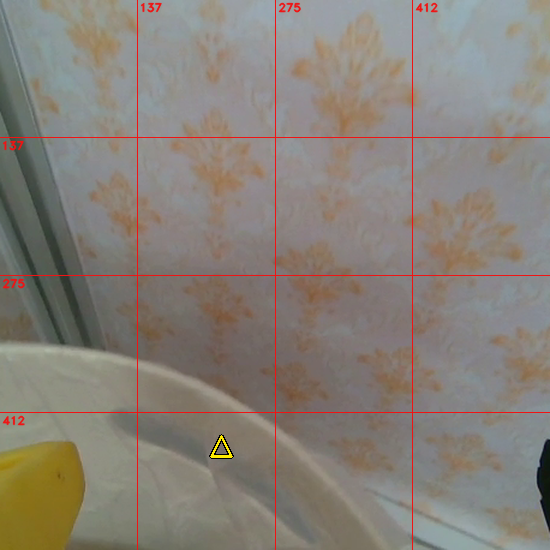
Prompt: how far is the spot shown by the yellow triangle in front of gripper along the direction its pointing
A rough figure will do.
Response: approximately 51 millimetres

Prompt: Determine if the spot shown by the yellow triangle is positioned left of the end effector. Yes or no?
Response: yes

